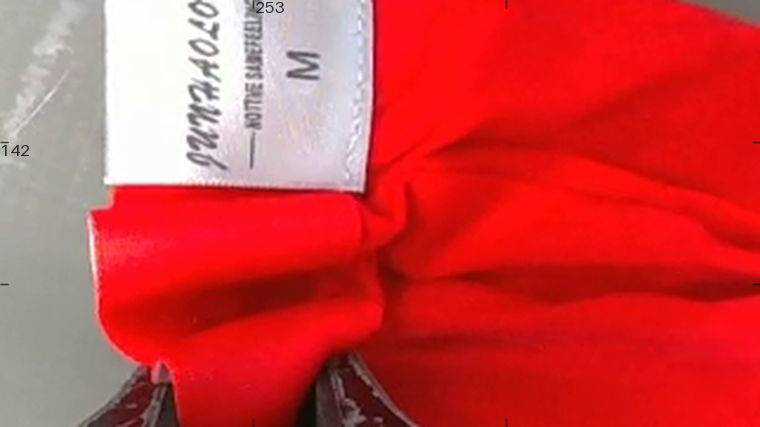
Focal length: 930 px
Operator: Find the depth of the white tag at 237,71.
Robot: 0.13 m.
